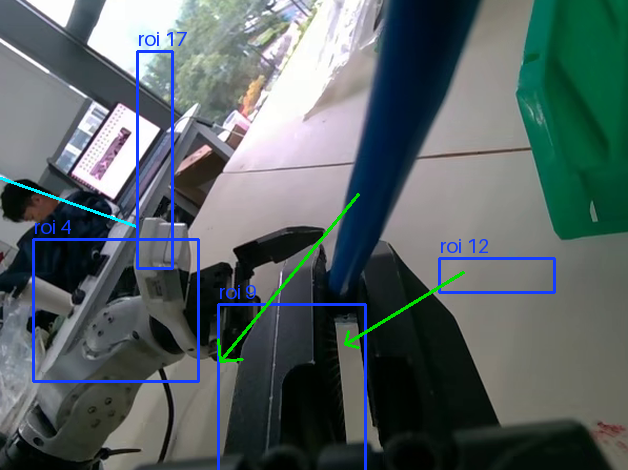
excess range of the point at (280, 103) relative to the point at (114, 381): 37.3 cm
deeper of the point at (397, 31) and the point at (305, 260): the point at (305, 260)
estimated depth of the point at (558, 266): 19.3 cm
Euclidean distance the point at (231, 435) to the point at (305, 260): 3.7 cm
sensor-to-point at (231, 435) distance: 6.4 cm
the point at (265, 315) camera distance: 7.5 cm
